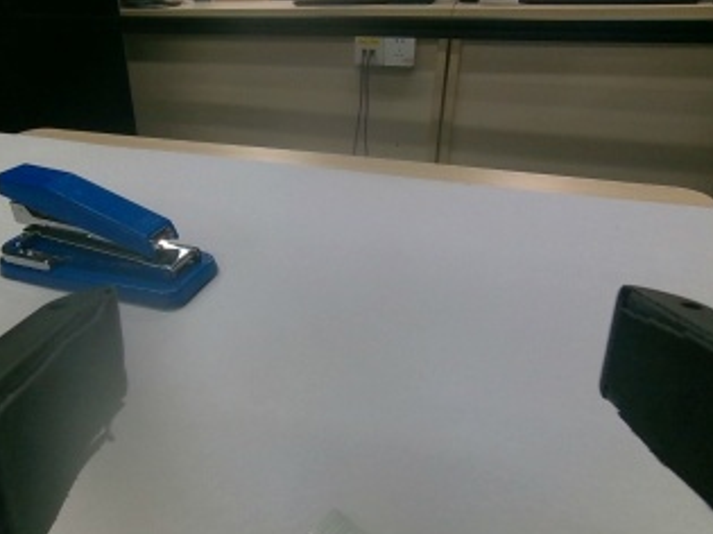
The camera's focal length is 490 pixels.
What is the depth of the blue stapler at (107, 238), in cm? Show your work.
Real size: about 12.7 cm
Endpoints: (17, 221), (213, 260)
Size in pixels = sqrt((213 - 17)^2 + (260 - 221)^2) = 200 px
Depth = focal length * real size / size in pixels = 490 * 12.7 / 200 = 31.1 cm
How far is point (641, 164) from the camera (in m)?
1.340
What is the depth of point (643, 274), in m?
0.281
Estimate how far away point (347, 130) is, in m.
1.516
